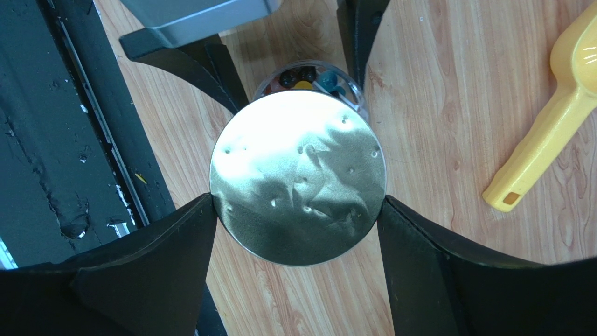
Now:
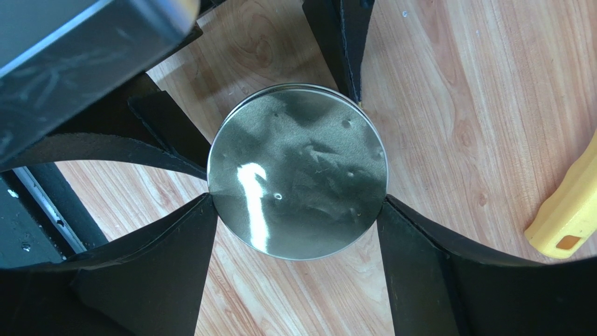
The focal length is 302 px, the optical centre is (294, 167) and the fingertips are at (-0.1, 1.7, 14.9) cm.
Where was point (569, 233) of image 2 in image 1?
[512, 190]
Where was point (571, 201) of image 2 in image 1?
[515, 167]
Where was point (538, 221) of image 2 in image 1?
[492, 185]
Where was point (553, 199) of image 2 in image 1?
[503, 168]
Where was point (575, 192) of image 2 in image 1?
[519, 161]
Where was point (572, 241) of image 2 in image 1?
[513, 198]
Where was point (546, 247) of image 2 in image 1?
[496, 201]
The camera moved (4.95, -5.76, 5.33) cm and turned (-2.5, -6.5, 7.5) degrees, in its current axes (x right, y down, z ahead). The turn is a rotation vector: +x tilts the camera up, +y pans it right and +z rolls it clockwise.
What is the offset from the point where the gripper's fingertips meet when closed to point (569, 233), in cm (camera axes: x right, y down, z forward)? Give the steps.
In image 1: (512, 190)
Lens distortion: small
Corrected for the turn = (512, 190) rotated by (2.5, 6.5, -7.5) degrees = (569, 145)
Shift in y = 145 - 233 = -88 px
Pixels from centre = 145 - 167 = -22 px
Depth = (focal length * move down - pixels from centre * move ahead) / shift = (302 * (-5.76) - (-22) * 5.33) / (-88) = (-1739.52 - (-117.26)) / (-88) = -1622.26 / (-88) = 18.4 cm
Right of the camera ~ 17.0 cm
Down from the camera ~ 4.1 cm
Offset = (right, down, depth) - fingertips = (17.0, 4.1, 18.4) - (-0.1, 1.7, 14.9) = (17.1, 2.4, 3.5) cm
Between the fingers? no
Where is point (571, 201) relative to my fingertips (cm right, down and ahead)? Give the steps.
In image 1: (515, 167)
Lens distortion: small
Corrected for the turn = (515, 167) rotated by (2.5, 6.5, -7.5) degrees = (570, 119)
Shift in y = 119 - 201 = -82 px
Pixels from centre = 119 - 167 = -48 px
Depth = (focal length * move down - pixels from centre * move ahead) / shift = (302 * (-5.76) - (-48) * 5.33) / (-82) = (-1739.52 - (-255.84)) / (-82) = -1483.68 / (-82) = 18.1 cm
Right of the camera ~ 16.8 cm
Down from the camera ~ 2.1 cm
Offset = (right, down, depth) - fingertips = (16.8, 2.1, 18.1) - (-0.1, 1.7, 14.9) = (16.9, 0.4, 3.2) cm
Between the fingers? no
